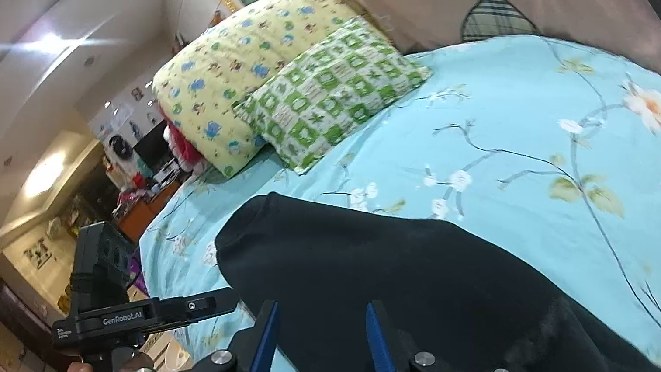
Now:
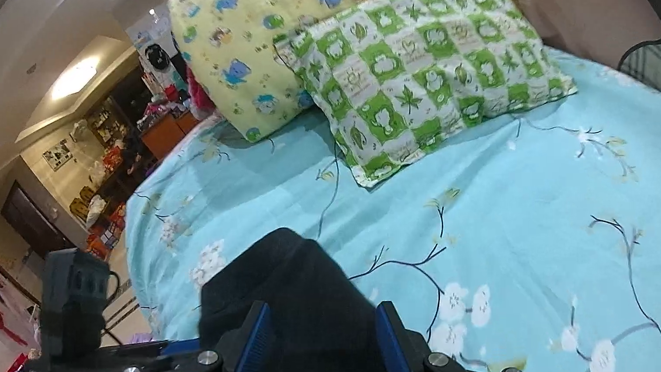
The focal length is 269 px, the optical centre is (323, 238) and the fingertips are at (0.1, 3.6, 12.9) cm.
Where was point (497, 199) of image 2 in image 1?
[377, 146]
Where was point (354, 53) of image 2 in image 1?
[281, 102]
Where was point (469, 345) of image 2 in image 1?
[369, 207]
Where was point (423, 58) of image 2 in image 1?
[321, 93]
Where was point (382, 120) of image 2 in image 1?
[304, 135]
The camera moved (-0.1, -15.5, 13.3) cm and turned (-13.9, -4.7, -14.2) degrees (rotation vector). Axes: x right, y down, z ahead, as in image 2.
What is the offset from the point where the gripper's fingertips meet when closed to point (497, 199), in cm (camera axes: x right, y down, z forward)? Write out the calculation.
In image 1: (377, 146)
Lens distortion: large, but it has little effect on this depth
Without the rotation = (377, 146) rotated by (13.9, 4.7, 14.2) degrees = (441, 84)
Parallax in y = 84 - 199 = -115 px
Pixels from centre = 84 - 238 = -154 px
Depth = (focal length * move down - pixels from centre * move ahead) / parallax = (269 * (-15.5) - (-154) * 13.3) / (-115) = (-4169.5 - (-2048.2)) / (-115) = -2121.3 / (-115) = 18.4 cm
Right of the camera ~ 14.2 cm
Down from the camera ~ -3.2 cm
Offset = (right, down, depth) - fingertips = (14.2, -3.2, 18.4) - (0.1, 3.6, 12.9) = (14.1, -6.8, 5.5) cm
Between the fingers? no
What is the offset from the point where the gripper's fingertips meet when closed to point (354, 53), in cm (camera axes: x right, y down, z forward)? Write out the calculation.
In image 1: (281, 102)
Lens distortion: too large to triangulate
Depth ~ 23.4 cm
Right of the camera ~ 3.3 cm
Down from the camera ~ -19.5 cm
Offset = (right, down, depth) - fingertips = (3.3, -19.5, 23.4) - (0.1, 3.6, 12.9) = (3.2, -23.1, 10.5) cm
Between the fingers? no
